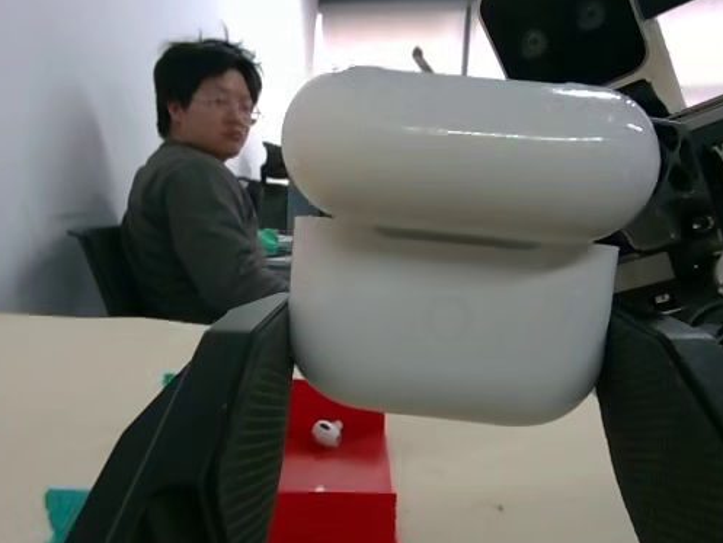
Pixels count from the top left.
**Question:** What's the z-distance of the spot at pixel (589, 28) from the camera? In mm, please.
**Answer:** I'd say 164 mm.

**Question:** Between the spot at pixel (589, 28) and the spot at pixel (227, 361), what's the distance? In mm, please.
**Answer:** 147 mm or so.

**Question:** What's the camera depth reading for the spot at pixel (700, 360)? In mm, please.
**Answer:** Roughly 69 mm.

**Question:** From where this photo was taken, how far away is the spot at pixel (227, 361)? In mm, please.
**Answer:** The spot at pixel (227, 361) sits about 76 mm away.

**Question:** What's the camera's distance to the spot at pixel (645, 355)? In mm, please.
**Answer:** It's 77 mm away.

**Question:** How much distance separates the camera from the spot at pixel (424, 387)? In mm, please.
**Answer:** That's 87 mm.

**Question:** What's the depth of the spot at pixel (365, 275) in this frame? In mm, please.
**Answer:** The depth is 86 mm.

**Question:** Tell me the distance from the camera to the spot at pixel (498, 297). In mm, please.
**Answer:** About 84 mm from the camera.

